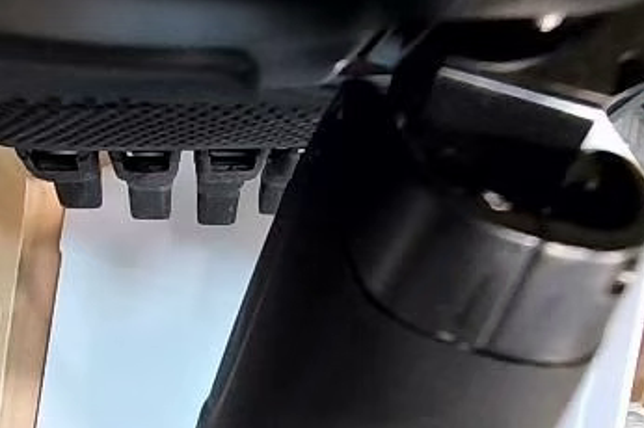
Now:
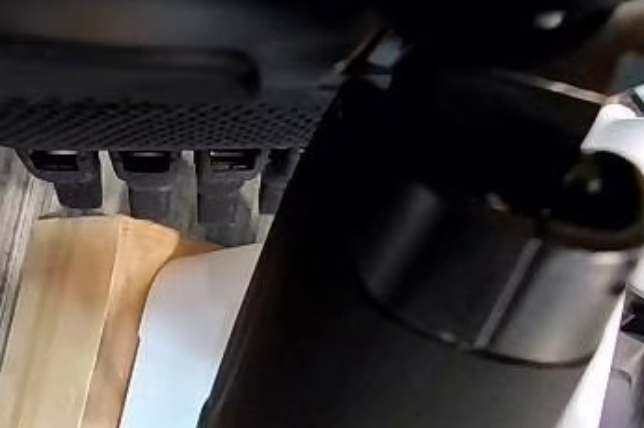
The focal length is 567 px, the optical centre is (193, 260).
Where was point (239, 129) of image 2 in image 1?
on the gripper
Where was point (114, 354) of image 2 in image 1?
[37, 269]
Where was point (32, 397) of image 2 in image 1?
out of view
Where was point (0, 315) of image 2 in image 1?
out of view
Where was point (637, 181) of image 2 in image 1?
on the gripper
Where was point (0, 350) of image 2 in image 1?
out of view
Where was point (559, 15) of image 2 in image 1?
on the gripper
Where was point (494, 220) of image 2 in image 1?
on the gripper
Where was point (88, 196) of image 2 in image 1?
on the gripper
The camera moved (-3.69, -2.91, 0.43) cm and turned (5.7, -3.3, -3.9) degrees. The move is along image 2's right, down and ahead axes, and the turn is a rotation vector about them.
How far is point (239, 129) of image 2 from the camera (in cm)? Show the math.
Match in image 1: it moves with the camera, so can't triangulate
Estimated depth ~ 9.9 cm
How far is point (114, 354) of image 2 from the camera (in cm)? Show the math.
Match in image 1: (37, 269)
Lens distortion: small
With the camera's turn undone = (37, 269) rotated by (-5.7, 3.3, 3.9) degrees = (69, 316)
Parallax in x = 69 - 114 = -45 px
Pixels from centre = 69 - 193 = -124 px
Depth = (focal length * move right - pixels from centre * move ahead) / parallax = (567 * (-3.69) - (-124) * 0.43) / (-45) = (-2092.23 - (-53.32)) / (-45) = -2038.91 / (-45) = 45.3 cm
